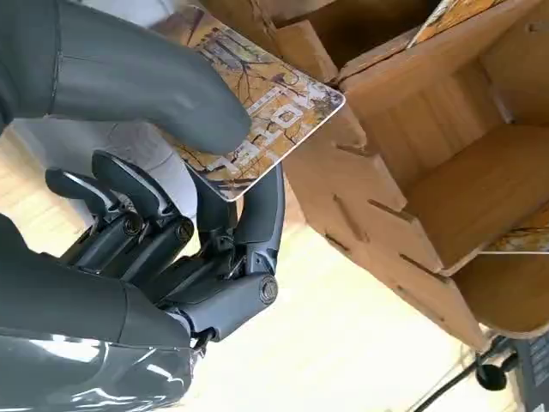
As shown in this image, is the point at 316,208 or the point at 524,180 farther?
the point at 316,208

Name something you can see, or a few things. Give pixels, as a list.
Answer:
- card (255, 103)

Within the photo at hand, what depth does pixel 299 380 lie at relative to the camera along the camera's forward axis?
31.6 cm

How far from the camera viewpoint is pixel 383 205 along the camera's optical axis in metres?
0.141

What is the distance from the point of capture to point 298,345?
11.76 inches

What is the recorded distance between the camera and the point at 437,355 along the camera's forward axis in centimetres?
41.3

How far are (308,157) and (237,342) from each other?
0.155 meters

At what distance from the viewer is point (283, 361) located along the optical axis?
29.8 cm

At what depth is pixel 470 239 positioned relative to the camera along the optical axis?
0.145 meters

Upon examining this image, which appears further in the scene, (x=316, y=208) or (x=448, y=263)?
(x=316, y=208)

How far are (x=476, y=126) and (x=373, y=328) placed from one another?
0.203m

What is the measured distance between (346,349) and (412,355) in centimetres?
9.9

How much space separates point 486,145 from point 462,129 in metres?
0.014

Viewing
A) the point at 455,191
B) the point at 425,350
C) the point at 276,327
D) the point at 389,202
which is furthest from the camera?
the point at 425,350

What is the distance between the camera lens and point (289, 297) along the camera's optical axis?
0.275 metres

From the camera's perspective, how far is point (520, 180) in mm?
166

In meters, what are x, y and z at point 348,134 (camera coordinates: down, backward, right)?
(-0.025, -0.134, 0.026)

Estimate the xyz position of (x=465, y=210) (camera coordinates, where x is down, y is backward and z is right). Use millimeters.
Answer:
(2, -160, 79)
